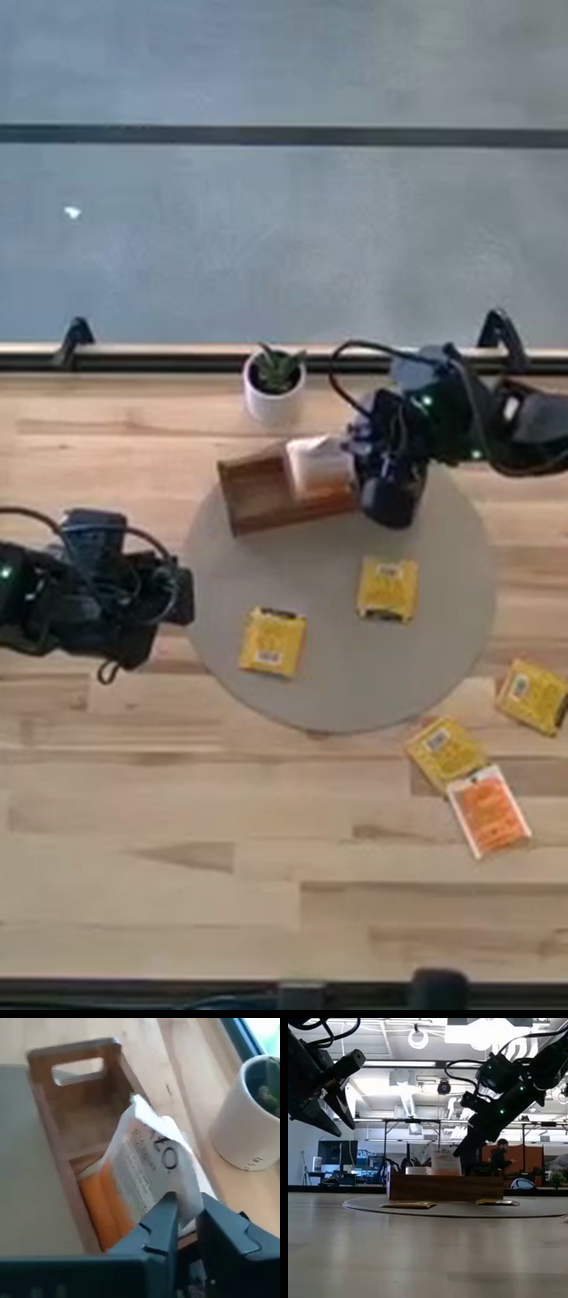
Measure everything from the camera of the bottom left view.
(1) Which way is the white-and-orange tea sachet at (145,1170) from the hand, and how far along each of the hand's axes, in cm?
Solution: Left: 1.9 cm, up: 1.2 cm, forward: 0.6 cm
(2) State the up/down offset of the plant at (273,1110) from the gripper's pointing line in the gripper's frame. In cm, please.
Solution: Up: 2.3 cm
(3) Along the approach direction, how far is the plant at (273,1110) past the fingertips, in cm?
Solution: 9.3 cm
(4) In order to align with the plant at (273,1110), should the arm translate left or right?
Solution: Right
